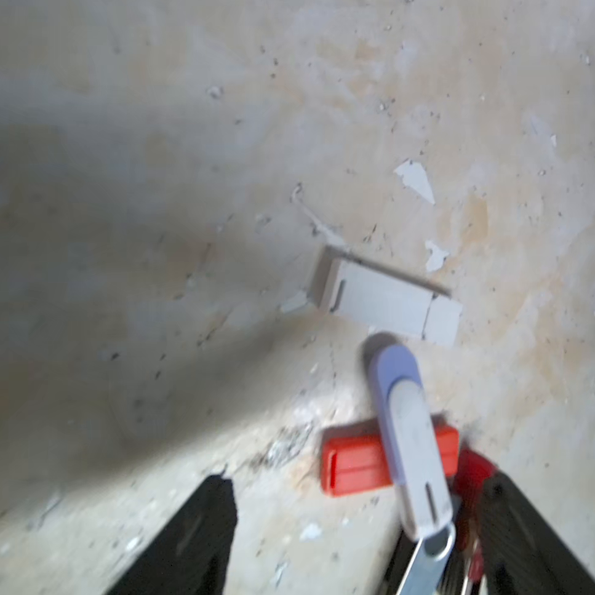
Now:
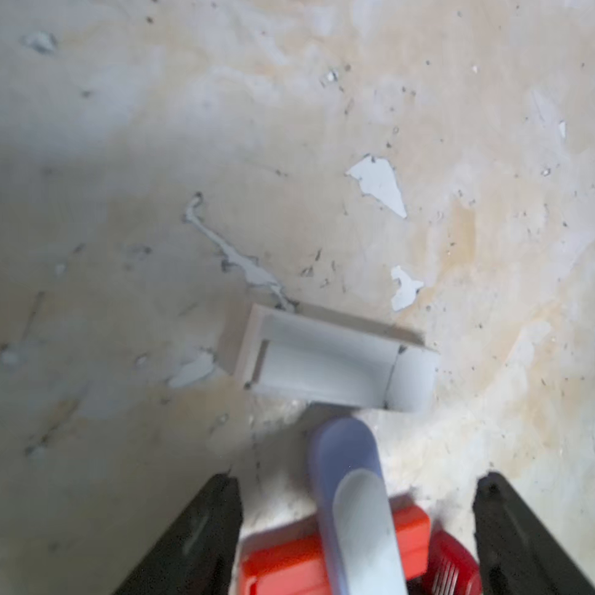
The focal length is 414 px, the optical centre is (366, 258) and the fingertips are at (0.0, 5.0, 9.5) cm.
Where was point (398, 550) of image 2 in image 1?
[438, 451]
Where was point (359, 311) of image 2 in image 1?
[403, 269]
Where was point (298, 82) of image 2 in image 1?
[361, 111]
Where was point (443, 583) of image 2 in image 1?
[471, 486]
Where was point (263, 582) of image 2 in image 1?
[341, 454]
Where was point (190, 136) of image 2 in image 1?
[295, 147]
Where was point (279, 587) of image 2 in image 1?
[352, 460]
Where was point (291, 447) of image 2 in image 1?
[357, 364]
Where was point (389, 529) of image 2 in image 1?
[430, 432]
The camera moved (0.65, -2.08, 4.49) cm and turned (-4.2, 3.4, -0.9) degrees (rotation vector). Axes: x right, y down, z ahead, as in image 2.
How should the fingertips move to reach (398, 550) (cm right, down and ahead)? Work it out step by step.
In image 1: (438, 451)
Lens distortion: small
Corrected for the turn = (438, 451) rotated by (4.2, -3.4, 0.9) degrees = (408, 415)
Disparity in y = 415 - 550 = -135 px
Pixels from centre = 415 - 258 = 157 px
Depth = (focal length * move down - pixels from centre * move ahead) / disparity = (414 * (-2.08) - 157 * 4.49) / (-135) = (-861.12 - 704.93) / (-135) = -1566.05 / (-135) = 11.6 cm
Right of the camera ≈ 0.9 cm
Down from the camera ≈ 7.7 cm
Offset = (right, down, depth) - fingertips = (0.9, 7.7, 11.6) - (0.0, 5.0, 9.5) = (0.9, 2.7, 2.1) cm
Between the fingers? no
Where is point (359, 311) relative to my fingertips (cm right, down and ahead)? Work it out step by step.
In image 1: (403, 269)
Lens distortion: small
Corrected for the turn = (403, 269) rotated by (4.2, -3.4, 0.9) degrees = (378, 239)
Disparity in y = 239 - 311 = -72 px
Pixels from centre = 239 - 258 = -19 px
Depth = (focal length * move down - pixels from centre * move ahead) / disparity = (414 * (-2.08) - (-19) * 4.49) / (-72) = (-861.12 - (-85.31)) / (-72) = -775.81 / (-72) = 10.8 cm
Right of the camera = (x - centre x) * depth / focal length = (359 - 366) * 10.8 / 414 = -0.2 cm
Down from the camera = (y - centre y) * depth / focal length = (311 - 258) * 10.8 / 414 = 1.4 cm
Offset = (right, down, depth) - fingertips = (-0.2, 1.4, 10.8) - (0.0, 5.0, 9.5) = (-0.2, -3.6, 1.3) cm
Between the fingers? no
